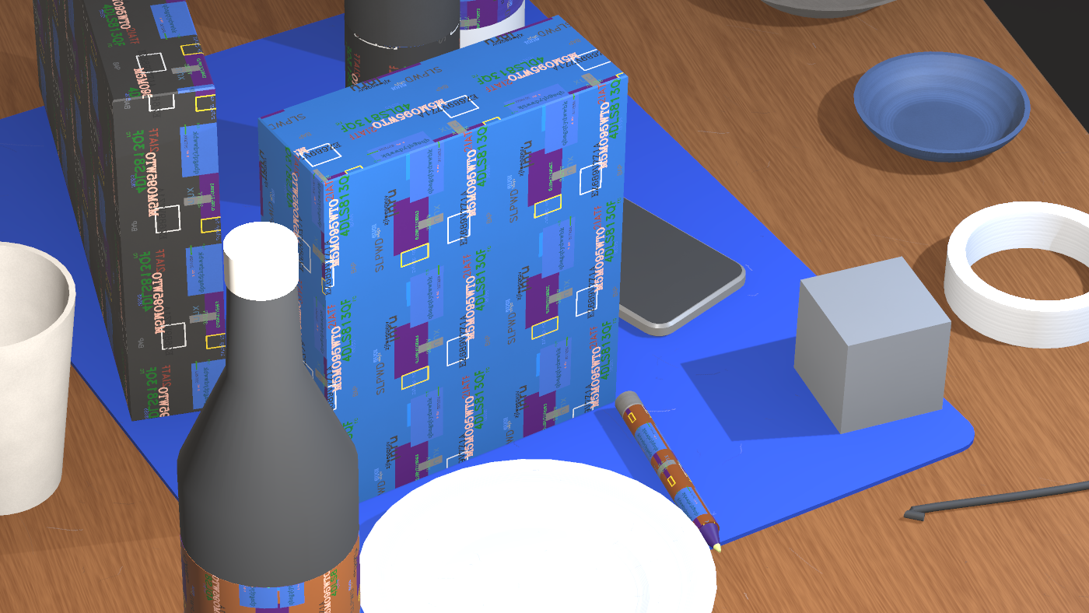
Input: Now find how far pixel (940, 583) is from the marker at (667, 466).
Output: 15 cm
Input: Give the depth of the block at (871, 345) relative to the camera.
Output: 191 cm
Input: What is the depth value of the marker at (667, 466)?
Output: 190 cm
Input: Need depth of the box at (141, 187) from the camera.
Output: 185 cm
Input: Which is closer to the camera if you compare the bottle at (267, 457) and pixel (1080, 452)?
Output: the bottle at (267, 457)
